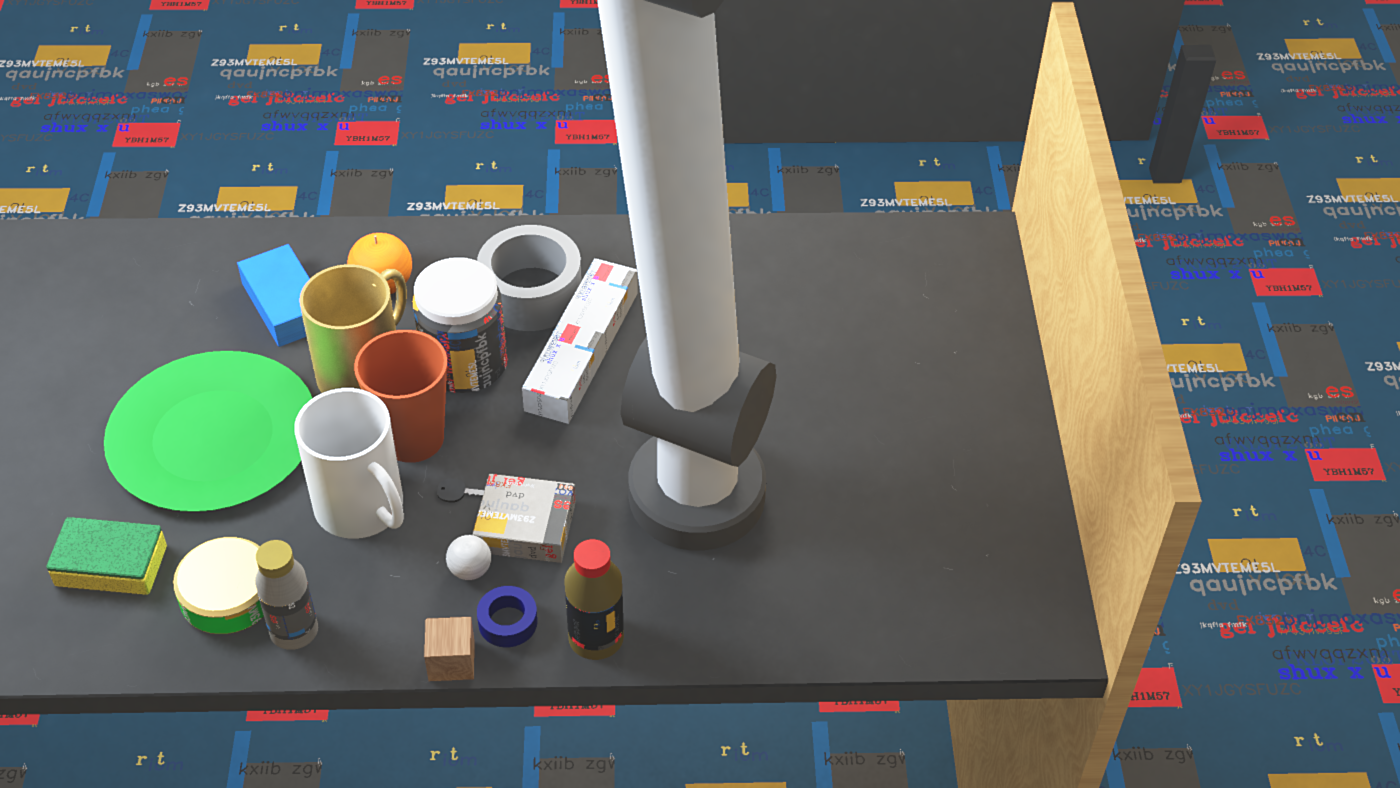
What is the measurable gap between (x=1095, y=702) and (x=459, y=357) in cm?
66.8

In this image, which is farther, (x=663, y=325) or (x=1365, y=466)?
(x=1365, y=466)

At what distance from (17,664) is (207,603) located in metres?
0.171

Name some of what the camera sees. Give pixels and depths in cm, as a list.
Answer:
- box [580,341]: 180.5 cm
- mug [356,480]: 162.8 cm

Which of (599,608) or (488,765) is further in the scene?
(488,765)

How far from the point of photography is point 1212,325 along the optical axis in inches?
115.76

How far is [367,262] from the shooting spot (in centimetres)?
184.7

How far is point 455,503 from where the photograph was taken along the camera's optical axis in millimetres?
1717

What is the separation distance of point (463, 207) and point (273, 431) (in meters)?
1.373

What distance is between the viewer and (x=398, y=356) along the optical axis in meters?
1.730

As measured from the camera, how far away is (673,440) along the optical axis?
160.0 cm

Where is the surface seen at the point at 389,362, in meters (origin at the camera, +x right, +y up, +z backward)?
(-0.290, 0.029, -1.731)

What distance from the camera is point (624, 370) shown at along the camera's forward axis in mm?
1828

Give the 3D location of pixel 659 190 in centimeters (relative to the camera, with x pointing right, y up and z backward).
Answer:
(-2.9, 14.5, -131.7)

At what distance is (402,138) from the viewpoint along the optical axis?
320.4 centimetres

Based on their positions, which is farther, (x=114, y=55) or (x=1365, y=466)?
(x=114, y=55)

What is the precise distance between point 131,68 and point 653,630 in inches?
82.88

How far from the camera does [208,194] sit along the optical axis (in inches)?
122.24
